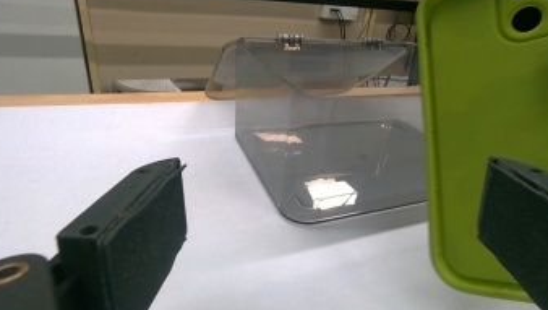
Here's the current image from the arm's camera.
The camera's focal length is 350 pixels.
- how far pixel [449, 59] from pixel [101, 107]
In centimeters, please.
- approx. 36.5 cm
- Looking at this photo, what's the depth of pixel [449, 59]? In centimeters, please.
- approx. 17.3 cm
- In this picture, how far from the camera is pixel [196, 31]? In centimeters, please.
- approx. 138.6 cm
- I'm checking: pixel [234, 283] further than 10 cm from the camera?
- yes
